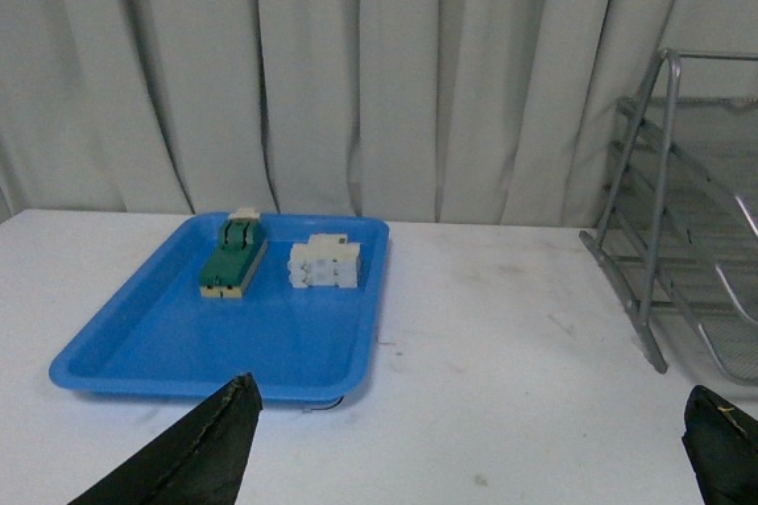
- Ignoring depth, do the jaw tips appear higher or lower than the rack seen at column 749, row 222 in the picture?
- Lower
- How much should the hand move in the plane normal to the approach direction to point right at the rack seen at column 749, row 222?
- Right: 22.8 cm and down: 8.6 cm
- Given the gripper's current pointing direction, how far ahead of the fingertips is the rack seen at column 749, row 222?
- 26.0 cm
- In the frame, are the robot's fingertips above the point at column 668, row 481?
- Yes
